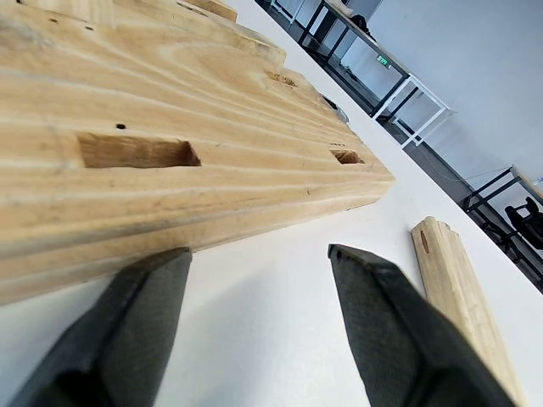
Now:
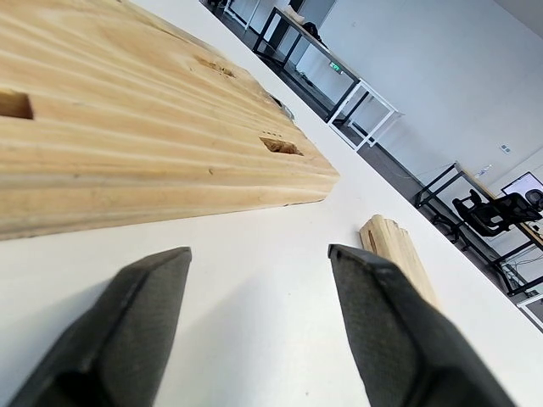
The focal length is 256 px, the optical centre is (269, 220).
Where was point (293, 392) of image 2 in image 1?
hidden
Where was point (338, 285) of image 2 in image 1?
on the gripper
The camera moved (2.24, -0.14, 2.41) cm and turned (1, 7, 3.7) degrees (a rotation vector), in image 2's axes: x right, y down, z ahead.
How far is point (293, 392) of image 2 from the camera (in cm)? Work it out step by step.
Same point in image 1: hidden, so can't triangulate
Estimated depth: about 10.0 cm
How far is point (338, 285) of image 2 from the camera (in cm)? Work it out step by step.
Same point in image 1: it moves with the camera, so can't triangulate
Estimated depth: about 9.7 cm
